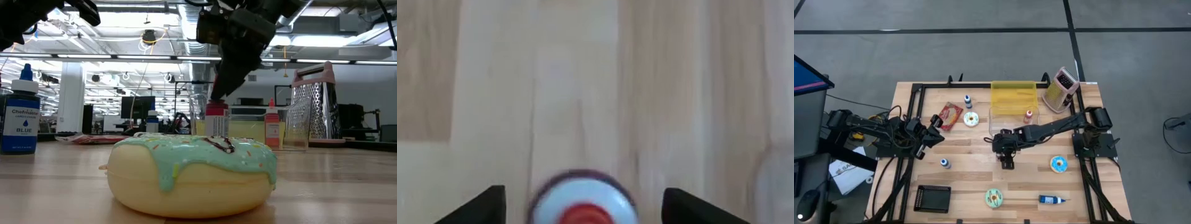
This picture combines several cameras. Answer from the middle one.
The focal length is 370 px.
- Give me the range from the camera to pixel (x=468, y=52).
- ~0.199m
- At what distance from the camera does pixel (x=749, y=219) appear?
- ~0.188m
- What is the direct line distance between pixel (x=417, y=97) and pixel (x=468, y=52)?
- ~0.037m
